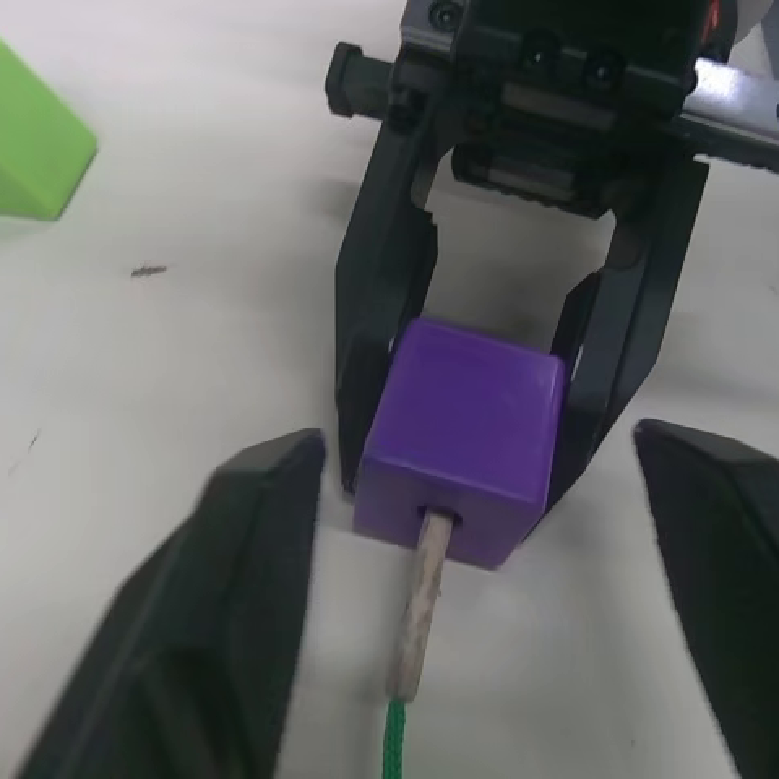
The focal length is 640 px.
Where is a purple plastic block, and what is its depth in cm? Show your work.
Location: (461, 438)
Edges: (375, 421), (549, 469)
Apparent span = sqrt((549 - 375)^2 + (469 - 421)^2) = 180 px
Actual span ≈ 2.7 cm
Depth = focal length * actual span / apparent span = 640 * 2.7 / 180 = 9.6 cm
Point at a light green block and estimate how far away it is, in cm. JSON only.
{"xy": [7, 150], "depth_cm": 13.7}
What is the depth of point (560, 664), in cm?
10.3
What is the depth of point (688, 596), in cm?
7.9
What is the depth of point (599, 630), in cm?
10.7
